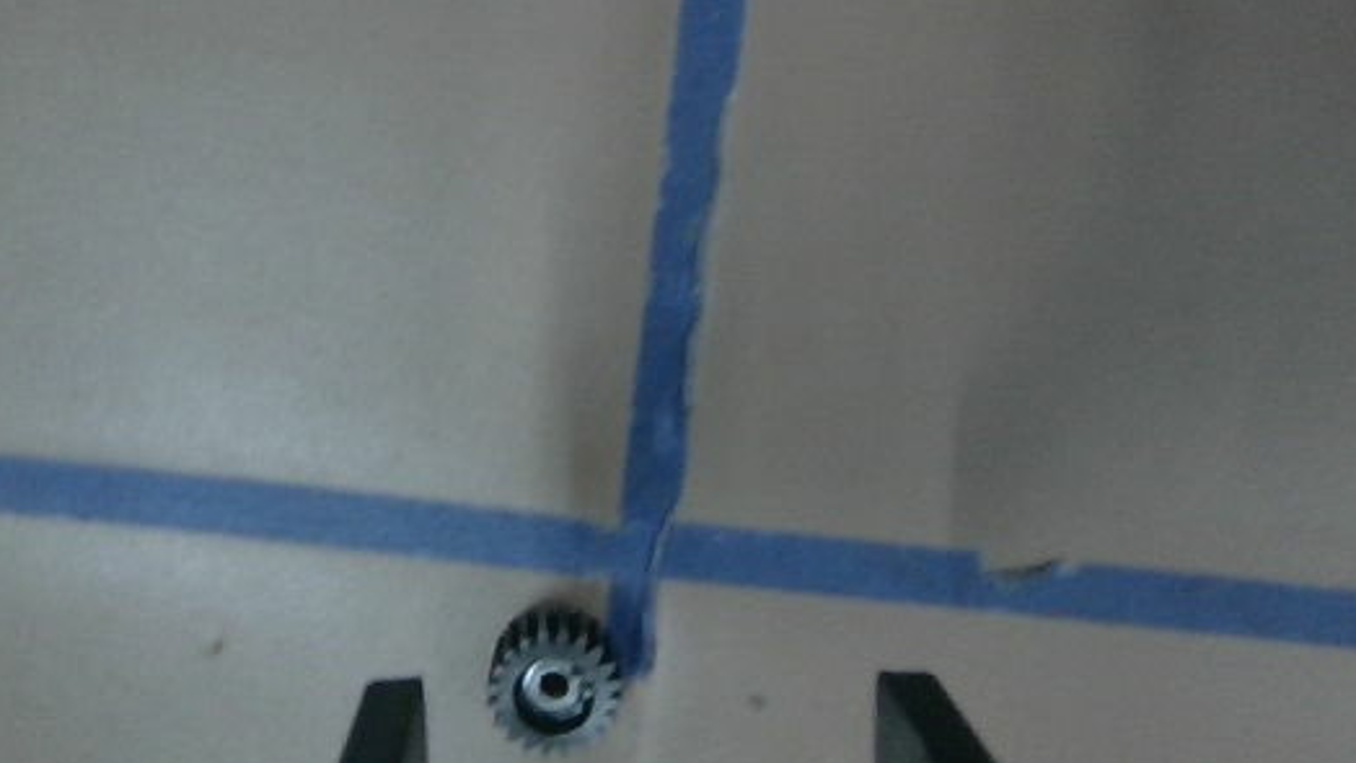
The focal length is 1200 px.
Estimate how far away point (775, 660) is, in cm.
20.1
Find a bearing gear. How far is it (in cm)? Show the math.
Location: (557, 676)
Edge pixels: (555, 606), (555, 748)
Size in the image = 748 - 606 = 142 px
Actual size ~ 2.3 cm
Depth = focal length * actual size / size in the image = 1200 * 2.3 / 142 = 19.4 cm
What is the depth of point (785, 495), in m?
0.197
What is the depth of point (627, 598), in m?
0.201
